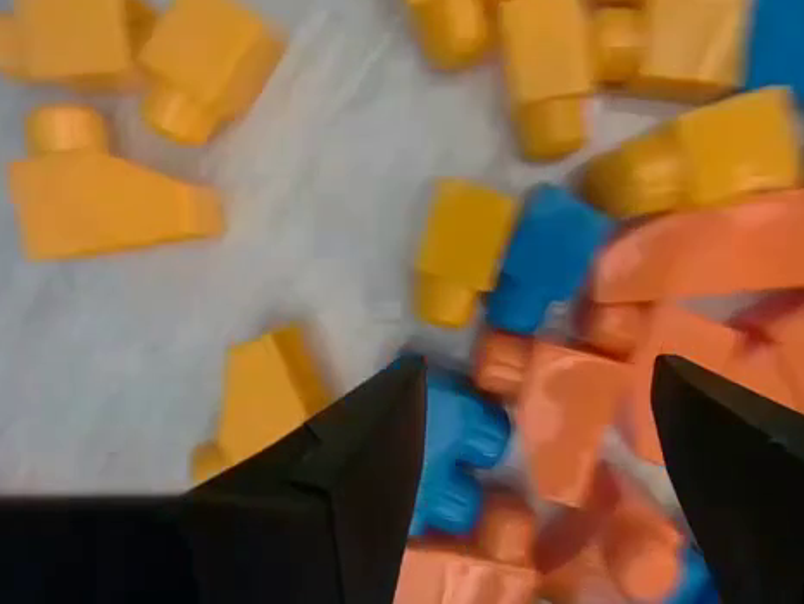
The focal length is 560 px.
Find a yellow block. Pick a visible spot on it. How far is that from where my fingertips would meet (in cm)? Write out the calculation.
Where the fingertips would meet: pixel (533, 390), depth ≈ 10.9 cm
Yellow block: pixel (470, 223), depth ≈ 21.7 cm
Ahead = object depth − fingertip depth = 21.7 − 10.9 = 10.8 cm
Right of the fingertips ≈ -1.4 cm
Down from the fingertips ≈ -4.6 cm
Straight-line distance = √(ahead² + right² + down²) = √(10.8² + (-1.4)² + (-4.6)²) = 11.8 cm
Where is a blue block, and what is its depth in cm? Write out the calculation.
Pixel: (561, 233)
Edges: (506, 330), (577, 200)
Size in pixels = √((577 − 506)² + (330 − 200)²) = 148 px
Actual size ≈ 5.9 cm
Depth = focal length × actual size / size in pixels = 560 × 5.9 / 148 = 22.3 cm
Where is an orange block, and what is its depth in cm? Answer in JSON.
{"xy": [749, 247], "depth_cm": 22.2}
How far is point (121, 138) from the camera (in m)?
0.238
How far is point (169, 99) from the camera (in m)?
0.210
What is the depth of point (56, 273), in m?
0.242
